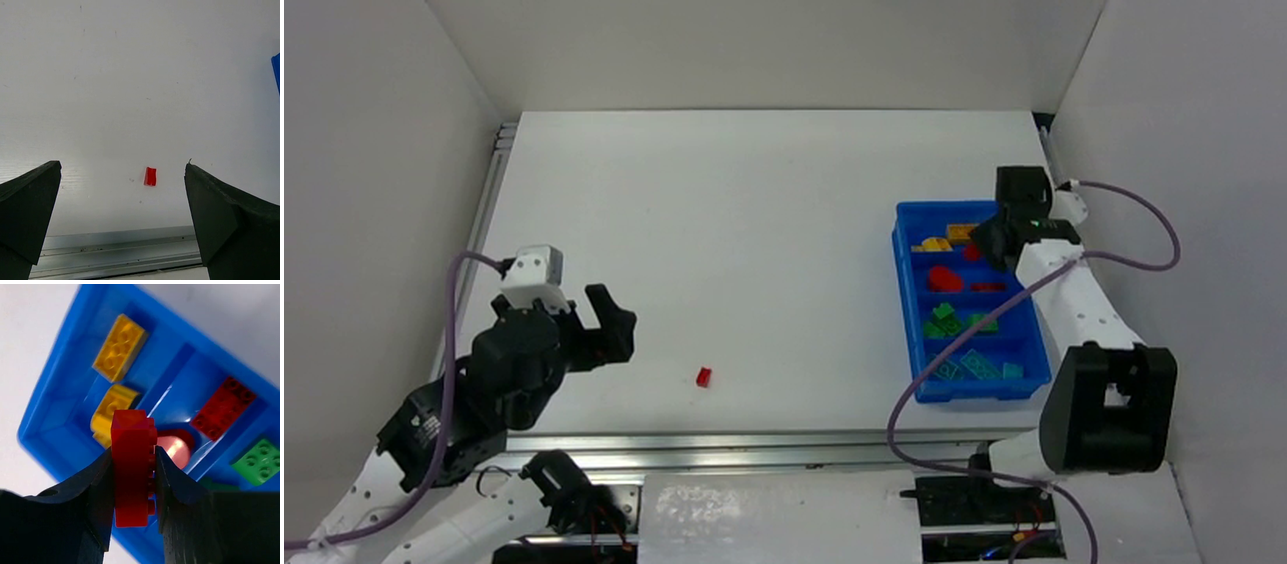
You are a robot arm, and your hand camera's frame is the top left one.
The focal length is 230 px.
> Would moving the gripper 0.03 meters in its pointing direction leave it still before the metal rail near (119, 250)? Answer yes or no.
No.
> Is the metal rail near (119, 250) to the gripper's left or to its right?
left
